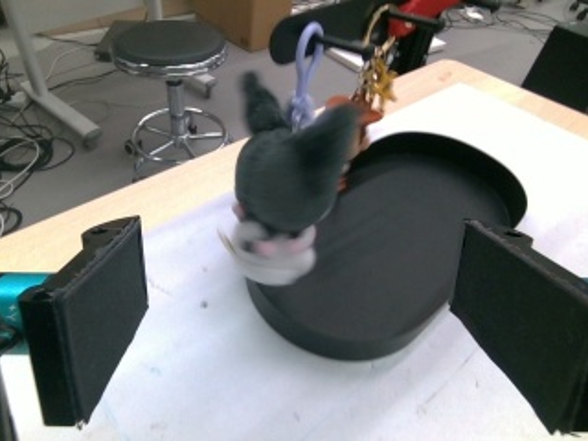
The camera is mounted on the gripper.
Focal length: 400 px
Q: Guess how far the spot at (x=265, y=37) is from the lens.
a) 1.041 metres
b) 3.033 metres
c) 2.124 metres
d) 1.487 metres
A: c
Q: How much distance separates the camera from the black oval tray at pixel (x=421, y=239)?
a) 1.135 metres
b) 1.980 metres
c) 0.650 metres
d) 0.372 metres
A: d
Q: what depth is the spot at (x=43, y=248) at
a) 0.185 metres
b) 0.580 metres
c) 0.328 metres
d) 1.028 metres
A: c
